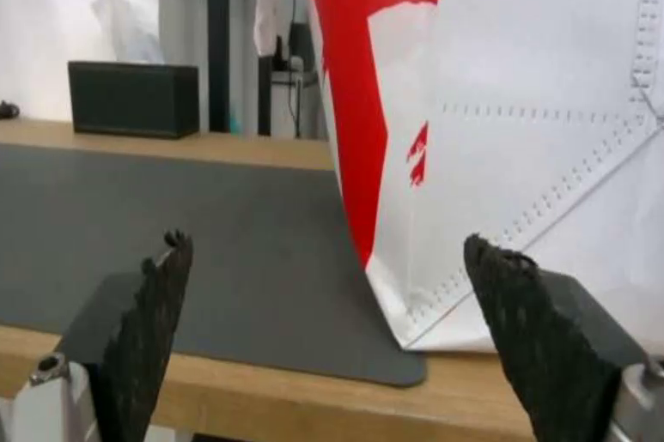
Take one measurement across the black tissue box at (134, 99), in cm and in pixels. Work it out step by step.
True span ≈ 22.7 cm
Edge pixels: (71, 97), (198, 102)
Span in the image = √((198 − 71)² + (102 − 97)²) = 127 px
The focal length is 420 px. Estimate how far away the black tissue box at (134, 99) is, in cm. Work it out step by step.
Depth = focal length × true span / span in the image = 420 × 22.7 / 127 = 75.1 cm
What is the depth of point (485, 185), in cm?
20.5
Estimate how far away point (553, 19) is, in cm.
18.8
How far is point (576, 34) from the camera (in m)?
0.188
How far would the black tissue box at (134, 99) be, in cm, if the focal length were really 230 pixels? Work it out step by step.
Depth = focal length × true span / span in the image = 230 × 22.7 / 127 = 41.1 cm
